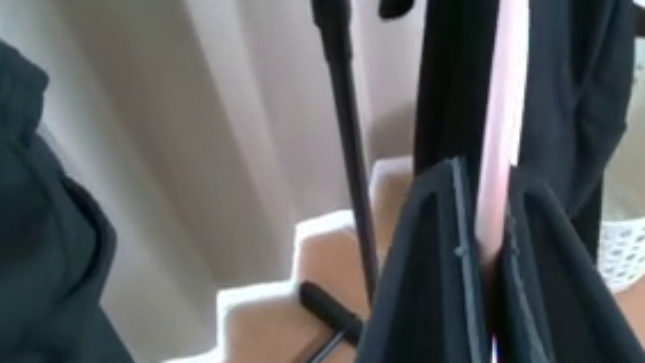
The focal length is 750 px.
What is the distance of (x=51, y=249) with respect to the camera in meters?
0.359

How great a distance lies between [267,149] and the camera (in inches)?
44.96

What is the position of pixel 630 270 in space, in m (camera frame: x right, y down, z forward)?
(0.506, 0.143, 1.154)

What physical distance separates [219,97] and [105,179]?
0.182 metres

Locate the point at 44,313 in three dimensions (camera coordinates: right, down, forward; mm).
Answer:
(-128, 62, 362)

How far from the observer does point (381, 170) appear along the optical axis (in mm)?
1480

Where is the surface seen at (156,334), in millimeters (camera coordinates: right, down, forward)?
(-261, 245, 1223)

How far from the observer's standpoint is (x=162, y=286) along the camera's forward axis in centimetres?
116.2

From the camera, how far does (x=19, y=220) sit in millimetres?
356

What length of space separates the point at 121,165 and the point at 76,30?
0.198 m

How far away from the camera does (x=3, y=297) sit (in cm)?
33.5

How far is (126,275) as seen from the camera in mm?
1062

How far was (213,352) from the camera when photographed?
4.375ft

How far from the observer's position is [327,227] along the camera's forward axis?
1434mm
